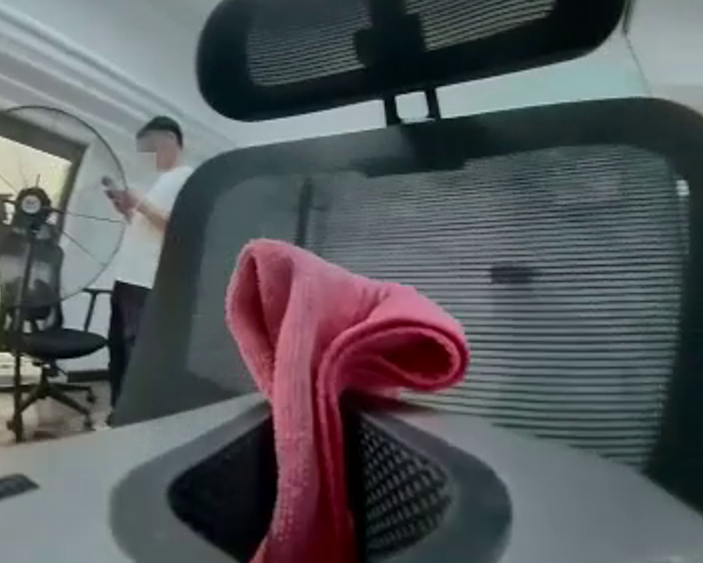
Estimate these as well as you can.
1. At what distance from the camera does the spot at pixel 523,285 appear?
7.2 inches
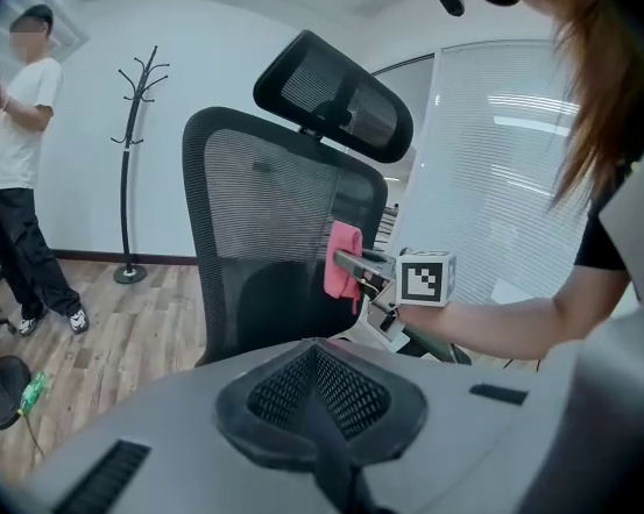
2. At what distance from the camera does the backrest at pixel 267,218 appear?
12.8 inches
